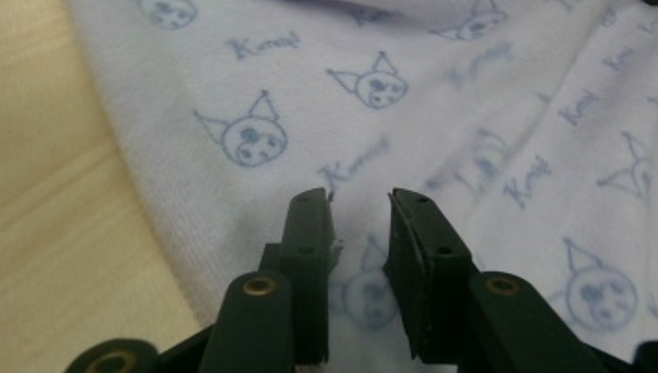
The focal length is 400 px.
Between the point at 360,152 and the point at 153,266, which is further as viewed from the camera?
the point at 360,152

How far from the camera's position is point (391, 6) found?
17.8cm

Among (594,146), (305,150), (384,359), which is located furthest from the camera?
(594,146)

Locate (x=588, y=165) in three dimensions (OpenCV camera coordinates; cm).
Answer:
(11.1, -0.9, 17.2)

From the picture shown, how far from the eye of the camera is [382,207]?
0.123 meters

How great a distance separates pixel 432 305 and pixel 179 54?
0.359ft

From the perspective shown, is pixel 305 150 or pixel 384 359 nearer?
pixel 384 359

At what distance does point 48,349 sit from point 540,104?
20.0cm

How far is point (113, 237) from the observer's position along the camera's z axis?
10.3cm

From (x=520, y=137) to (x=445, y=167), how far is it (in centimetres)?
4.6

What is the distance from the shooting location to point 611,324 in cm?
12.6

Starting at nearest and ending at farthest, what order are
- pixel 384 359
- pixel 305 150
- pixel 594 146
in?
pixel 384 359 → pixel 305 150 → pixel 594 146

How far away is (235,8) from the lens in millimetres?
156

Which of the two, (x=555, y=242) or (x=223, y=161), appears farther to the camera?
(x=555, y=242)

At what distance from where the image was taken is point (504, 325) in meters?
0.060

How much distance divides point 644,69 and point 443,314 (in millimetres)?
218

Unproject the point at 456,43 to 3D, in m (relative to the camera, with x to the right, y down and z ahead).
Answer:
(0.058, -0.066, 0.187)

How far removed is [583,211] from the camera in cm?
15.7

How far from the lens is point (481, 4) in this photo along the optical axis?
19.7 centimetres

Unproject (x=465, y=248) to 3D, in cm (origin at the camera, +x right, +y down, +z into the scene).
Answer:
(2.6, 1.2, 7.8)

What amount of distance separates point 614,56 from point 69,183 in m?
0.258

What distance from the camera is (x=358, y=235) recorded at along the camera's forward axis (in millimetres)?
114

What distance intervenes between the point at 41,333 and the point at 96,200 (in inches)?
1.38
